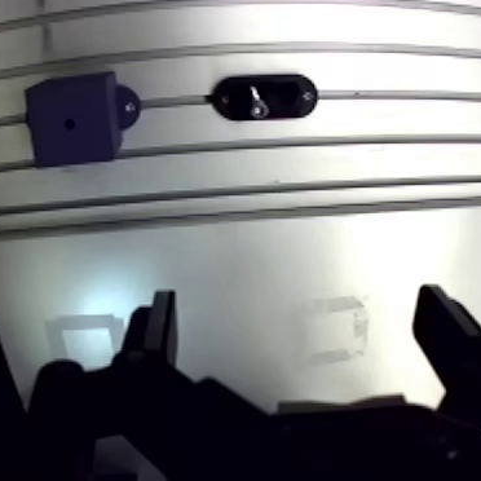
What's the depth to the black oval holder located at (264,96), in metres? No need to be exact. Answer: roughly 0.47 m
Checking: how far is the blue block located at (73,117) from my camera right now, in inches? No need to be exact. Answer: roughly 16 in
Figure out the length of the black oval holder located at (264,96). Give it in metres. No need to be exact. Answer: roughly 0.11 m
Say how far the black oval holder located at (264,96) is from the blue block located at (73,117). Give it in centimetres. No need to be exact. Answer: roughly 18 cm
